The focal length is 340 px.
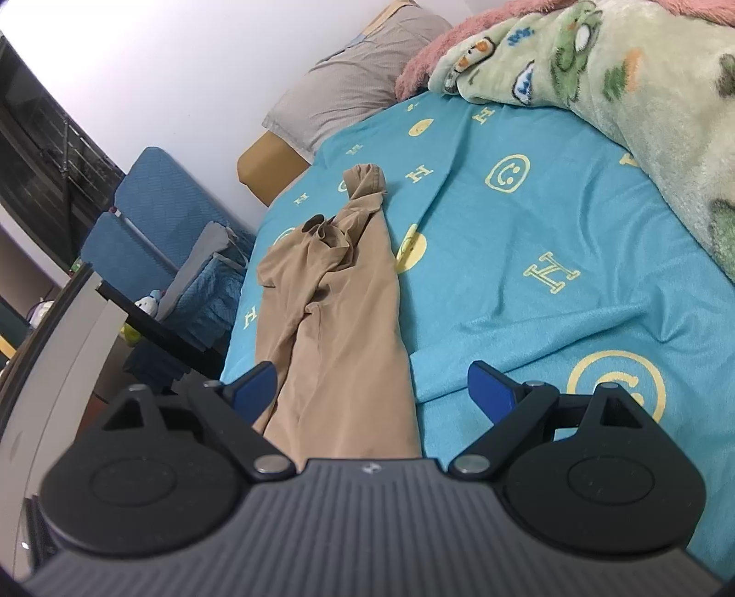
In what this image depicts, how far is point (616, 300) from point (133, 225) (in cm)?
169.9

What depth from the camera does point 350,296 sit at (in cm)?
39.8

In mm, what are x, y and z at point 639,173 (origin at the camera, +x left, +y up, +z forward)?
(-277, 119, 263)

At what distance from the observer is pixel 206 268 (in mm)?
1036

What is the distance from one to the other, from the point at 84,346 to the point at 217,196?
883mm

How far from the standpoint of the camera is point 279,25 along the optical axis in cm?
91.7

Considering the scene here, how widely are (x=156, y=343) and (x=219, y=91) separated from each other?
0.920m

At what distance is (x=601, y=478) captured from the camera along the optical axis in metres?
0.046

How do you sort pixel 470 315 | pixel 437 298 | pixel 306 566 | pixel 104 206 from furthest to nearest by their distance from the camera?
pixel 104 206, pixel 437 298, pixel 470 315, pixel 306 566

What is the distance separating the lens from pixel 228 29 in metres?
0.892

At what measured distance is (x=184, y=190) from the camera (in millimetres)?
1211

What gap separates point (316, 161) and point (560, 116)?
0.716 metres

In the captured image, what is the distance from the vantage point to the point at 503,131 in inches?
19.21

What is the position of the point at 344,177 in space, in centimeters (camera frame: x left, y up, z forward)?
(5.0, 18.4, 55.0)

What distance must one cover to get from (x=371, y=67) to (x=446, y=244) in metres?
0.796

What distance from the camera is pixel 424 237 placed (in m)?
0.423

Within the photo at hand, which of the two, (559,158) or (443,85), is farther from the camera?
(443,85)

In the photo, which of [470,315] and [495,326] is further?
[470,315]

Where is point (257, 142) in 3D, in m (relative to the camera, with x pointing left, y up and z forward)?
(0.430, 0.529, 1.121)

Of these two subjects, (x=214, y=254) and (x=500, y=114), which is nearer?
(x=500, y=114)

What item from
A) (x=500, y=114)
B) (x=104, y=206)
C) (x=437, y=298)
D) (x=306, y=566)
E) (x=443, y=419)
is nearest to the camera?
(x=306, y=566)

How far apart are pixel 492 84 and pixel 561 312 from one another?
0.462 metres

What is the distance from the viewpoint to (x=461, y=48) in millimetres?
563
